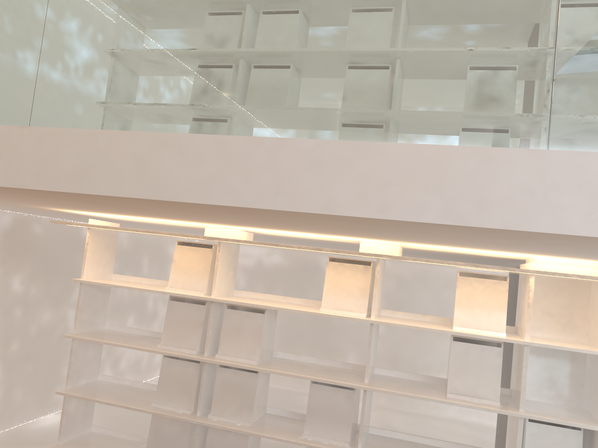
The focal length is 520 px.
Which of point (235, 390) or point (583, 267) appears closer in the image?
point (583, 267)

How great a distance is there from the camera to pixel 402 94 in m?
1.60

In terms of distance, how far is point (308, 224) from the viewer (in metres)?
2.02

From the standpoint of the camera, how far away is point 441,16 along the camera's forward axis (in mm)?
1597

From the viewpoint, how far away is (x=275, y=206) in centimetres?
156

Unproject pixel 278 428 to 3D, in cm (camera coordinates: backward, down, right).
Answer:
(-280, 111, -11)

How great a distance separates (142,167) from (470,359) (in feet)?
6.00

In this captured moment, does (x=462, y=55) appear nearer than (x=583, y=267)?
Yes

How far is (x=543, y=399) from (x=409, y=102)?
1.91 metres

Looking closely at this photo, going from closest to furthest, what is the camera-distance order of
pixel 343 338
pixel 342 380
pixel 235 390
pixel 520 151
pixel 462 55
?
1. pixel 520 151
2. pixel 462 55
3. pixel 342 380
4. pixel 235 390
5. pixel 343 338

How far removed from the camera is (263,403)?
117 inches

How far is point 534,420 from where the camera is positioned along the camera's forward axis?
267cm

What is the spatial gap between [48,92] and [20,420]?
12.1 ft

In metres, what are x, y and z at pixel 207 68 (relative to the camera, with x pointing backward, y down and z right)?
(-1.79, -0.54, -0.32)

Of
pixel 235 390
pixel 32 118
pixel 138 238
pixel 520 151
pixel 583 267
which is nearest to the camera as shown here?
pixel 520 151

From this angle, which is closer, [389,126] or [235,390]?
[389,126]

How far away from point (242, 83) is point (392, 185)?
0.65 meters

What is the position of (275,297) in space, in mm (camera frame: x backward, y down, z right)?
(-3115, 444, -139)

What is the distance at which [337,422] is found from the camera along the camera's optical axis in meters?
2.69

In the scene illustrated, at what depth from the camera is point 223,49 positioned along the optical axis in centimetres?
178

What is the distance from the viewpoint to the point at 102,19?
1.93m

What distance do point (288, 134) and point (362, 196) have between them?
361 mm

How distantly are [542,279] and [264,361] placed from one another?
157 centimetres
